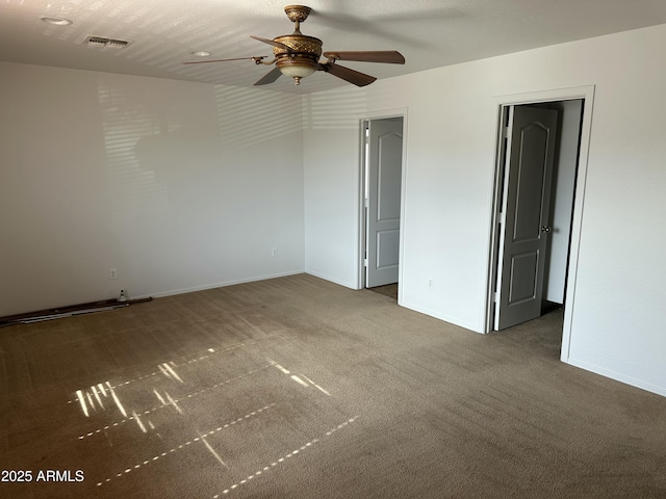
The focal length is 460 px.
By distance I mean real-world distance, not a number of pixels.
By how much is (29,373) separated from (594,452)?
3885 millimetres

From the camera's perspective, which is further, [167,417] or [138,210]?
[138,210]

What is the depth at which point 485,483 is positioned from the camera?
7.55 feet

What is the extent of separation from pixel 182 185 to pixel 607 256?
4.41 m

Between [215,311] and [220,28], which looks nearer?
[220,28]

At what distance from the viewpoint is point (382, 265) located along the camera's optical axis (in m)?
5.96

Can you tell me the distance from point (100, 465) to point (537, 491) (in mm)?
2252

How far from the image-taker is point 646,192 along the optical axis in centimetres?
309

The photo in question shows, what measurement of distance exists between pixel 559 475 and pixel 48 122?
5162 mm

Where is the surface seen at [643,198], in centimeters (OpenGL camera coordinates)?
(212, 35, -311)

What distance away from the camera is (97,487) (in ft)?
7.46

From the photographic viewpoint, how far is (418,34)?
321 cm

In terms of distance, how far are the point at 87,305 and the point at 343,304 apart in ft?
9.17

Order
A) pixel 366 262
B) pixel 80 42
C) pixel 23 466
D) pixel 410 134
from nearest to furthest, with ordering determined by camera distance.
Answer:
pixel 23 466
pixel 80 42
pixel 410 134
pixel 366 262

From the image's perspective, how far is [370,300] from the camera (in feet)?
17.5

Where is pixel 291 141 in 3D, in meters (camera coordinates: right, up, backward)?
(-0.56, 1.47, -6.23)

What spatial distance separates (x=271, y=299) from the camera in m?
5.37

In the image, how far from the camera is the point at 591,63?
3277 mm

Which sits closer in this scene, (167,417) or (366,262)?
(167,417)

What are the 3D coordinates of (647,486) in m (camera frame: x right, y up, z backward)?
(1.58, -1.19, -2.29)

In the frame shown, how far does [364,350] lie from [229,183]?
2.99m

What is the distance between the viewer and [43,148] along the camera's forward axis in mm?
4539

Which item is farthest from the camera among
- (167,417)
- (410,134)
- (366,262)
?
(366,262)
